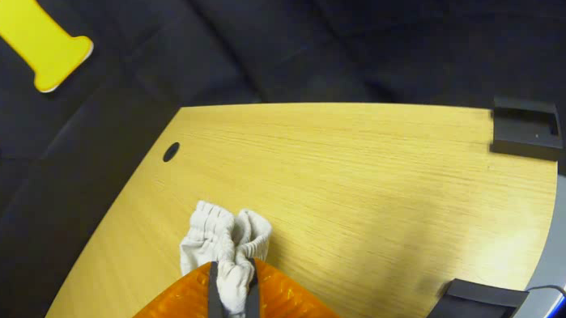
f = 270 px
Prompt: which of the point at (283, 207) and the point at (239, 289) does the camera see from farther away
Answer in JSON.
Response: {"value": "point at (283, 207)"}

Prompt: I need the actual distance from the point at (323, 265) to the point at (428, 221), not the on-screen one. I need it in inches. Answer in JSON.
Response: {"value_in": 4.0}

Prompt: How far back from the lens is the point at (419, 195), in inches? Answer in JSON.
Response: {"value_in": 8.1}

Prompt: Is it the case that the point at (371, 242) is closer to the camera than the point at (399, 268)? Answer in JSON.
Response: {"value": false}

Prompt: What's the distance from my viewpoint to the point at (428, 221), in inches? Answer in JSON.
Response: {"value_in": 7.2}

